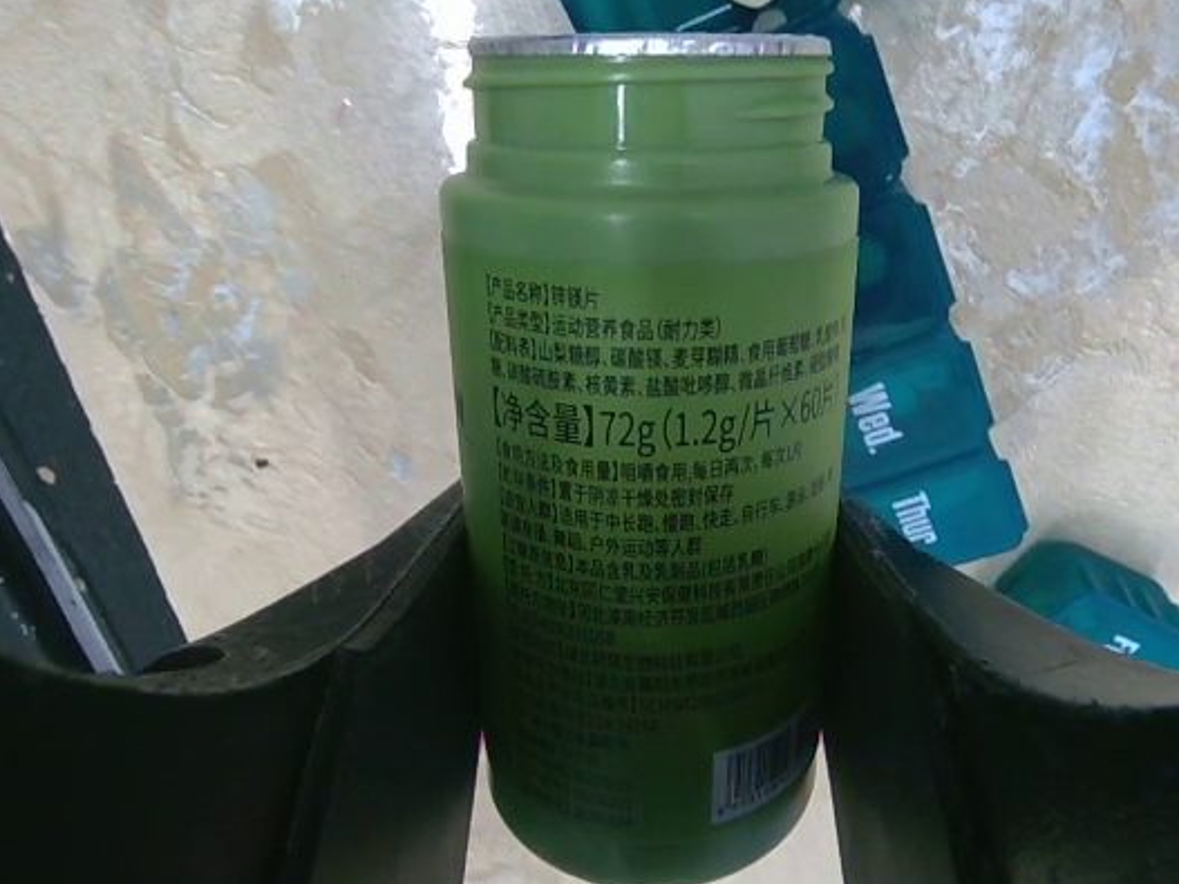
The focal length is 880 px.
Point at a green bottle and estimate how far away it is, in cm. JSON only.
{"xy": [654, 439], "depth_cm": 9.2}
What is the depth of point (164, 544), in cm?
22.3
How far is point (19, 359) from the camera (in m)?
0.208
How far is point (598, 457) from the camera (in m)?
0.094
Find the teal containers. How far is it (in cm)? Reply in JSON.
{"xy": [913, 473], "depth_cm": 17.2}
